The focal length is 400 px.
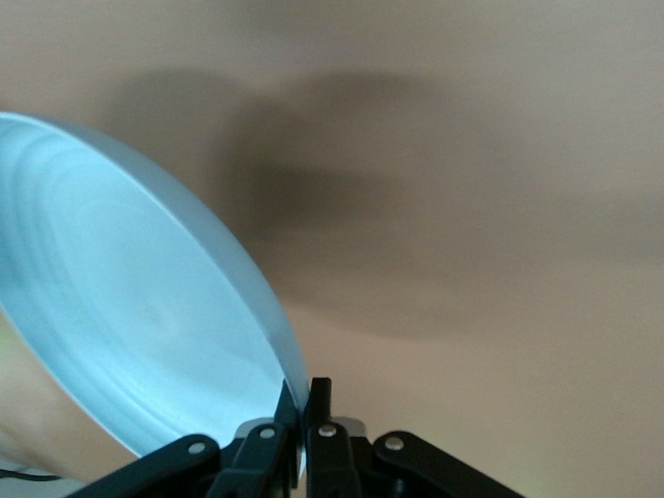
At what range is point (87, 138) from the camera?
0.122 m

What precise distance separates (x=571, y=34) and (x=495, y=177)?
0.077m

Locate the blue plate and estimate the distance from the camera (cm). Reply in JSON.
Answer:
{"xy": [135, 311], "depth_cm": 18.1}

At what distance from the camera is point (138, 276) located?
16.9cm

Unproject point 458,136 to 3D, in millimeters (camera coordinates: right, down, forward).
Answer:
(70, -64, 225)

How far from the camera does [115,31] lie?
9.31 inches

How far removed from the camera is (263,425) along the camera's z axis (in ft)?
0.393

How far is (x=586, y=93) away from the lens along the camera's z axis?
0.198 meters

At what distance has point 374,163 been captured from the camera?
0.812 feet

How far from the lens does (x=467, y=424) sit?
383 mm

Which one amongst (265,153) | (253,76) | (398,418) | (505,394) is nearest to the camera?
(253,76)

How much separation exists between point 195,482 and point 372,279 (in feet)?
0.699

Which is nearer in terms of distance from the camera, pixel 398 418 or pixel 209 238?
pixel 209 238

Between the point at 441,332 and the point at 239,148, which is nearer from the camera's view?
the point at 239,148

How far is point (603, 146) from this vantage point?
210mm

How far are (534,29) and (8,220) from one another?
24.6 centimetres

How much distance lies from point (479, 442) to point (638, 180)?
0.958 ft

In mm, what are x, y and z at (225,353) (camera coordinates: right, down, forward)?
(-47, 44, 173)
